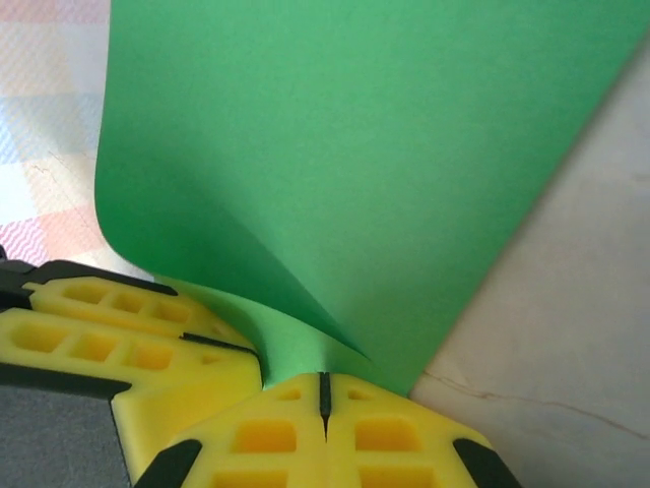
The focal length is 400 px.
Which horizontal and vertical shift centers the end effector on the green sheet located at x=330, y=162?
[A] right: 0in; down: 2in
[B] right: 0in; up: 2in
[B] right: 0in; up: 2in
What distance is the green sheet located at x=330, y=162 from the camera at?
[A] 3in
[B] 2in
[A] 3in
